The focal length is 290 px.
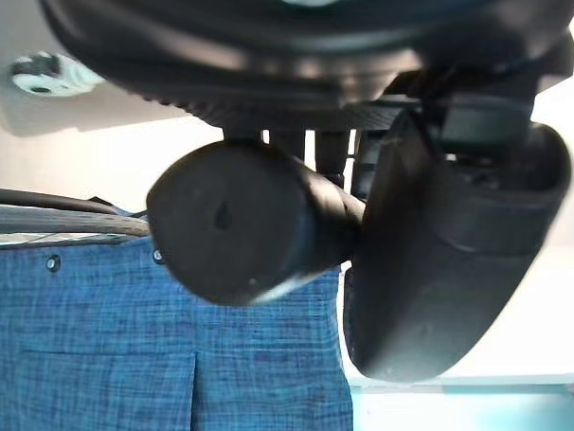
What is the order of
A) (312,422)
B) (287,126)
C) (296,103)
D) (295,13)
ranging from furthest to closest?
1. (312,422)
2. (287,126)
3. (296,103)
4. (295,13)

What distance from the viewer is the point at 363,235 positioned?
7.3 cm

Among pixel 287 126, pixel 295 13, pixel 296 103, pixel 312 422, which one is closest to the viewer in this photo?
pixel 295 13

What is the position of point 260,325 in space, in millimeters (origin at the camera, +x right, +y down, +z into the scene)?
(-20, 82, 212)

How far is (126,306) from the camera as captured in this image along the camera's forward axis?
0.24 metres

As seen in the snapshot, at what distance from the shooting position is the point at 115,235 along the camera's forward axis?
0.763 feet

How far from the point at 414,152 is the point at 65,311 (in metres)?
0.30

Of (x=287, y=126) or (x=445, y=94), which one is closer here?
(x=445, y=94)

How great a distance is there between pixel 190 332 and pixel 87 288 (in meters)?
0.10

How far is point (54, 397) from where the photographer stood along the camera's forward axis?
9.44 inches

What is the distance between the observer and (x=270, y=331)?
0.21 metres

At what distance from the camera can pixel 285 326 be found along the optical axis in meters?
0.21

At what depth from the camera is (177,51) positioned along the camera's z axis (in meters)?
0.05

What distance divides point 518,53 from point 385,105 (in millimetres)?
35

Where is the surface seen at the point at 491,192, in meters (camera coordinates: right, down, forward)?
(0.033, -0.004, 0.045)

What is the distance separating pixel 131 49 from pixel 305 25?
0.03m

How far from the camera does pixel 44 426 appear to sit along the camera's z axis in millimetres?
237

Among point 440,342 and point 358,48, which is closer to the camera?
point 358,48

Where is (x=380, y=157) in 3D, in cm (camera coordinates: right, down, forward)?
(2.2, -1.4, 6.6)

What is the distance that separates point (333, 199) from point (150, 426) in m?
0.24

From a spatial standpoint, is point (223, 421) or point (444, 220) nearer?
point (444, 220)

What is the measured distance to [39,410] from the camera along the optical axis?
0.791ft

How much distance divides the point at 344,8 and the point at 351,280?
0.212 ft
